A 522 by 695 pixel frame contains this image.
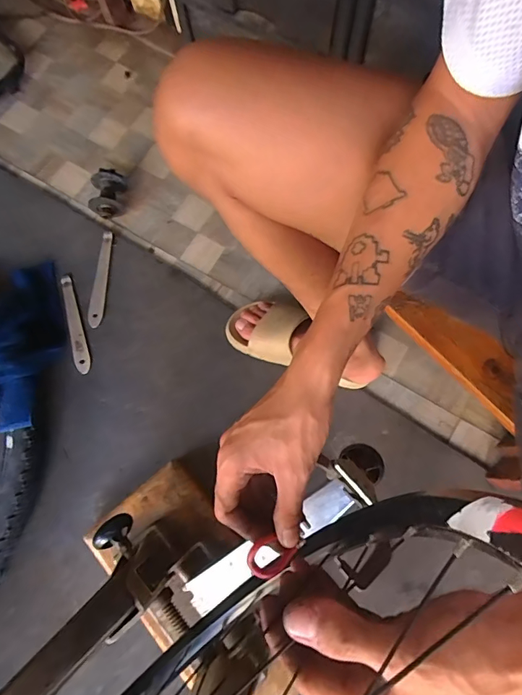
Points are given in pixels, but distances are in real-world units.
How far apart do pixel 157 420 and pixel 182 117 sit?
521mm

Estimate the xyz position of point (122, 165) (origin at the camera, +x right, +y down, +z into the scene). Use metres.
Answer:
(-0.297, -0.391, 0.875)

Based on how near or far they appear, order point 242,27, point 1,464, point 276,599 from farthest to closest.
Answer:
point 242,27
point 1,464
point 276,599

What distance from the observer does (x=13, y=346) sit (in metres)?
0.712

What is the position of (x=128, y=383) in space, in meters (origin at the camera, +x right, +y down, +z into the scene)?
(-0.241, 0.066, 0.743)

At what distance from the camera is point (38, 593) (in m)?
0.667

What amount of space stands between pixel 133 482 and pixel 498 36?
0.730 m

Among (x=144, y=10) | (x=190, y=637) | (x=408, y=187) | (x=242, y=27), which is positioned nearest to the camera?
(x=408, y=187)

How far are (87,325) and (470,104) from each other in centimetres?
68.8

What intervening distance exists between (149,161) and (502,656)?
37.18 inches

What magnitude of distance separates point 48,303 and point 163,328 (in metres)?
0.223

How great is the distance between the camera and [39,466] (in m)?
0.720

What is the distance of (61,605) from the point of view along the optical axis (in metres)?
0.658

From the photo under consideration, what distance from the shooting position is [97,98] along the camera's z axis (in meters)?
0.923

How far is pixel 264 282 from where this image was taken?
0.804 metres

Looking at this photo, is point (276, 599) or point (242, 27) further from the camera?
point (242, 27)

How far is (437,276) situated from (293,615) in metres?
0.356

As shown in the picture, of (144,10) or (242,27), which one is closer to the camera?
(242,27)

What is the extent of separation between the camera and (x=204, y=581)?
54.5cm

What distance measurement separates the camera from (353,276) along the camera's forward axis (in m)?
0.323

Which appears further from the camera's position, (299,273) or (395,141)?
(299,273)

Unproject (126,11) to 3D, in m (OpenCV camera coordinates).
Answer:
(-0.302, -0.757, 0.921)

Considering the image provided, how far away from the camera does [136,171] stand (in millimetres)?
859
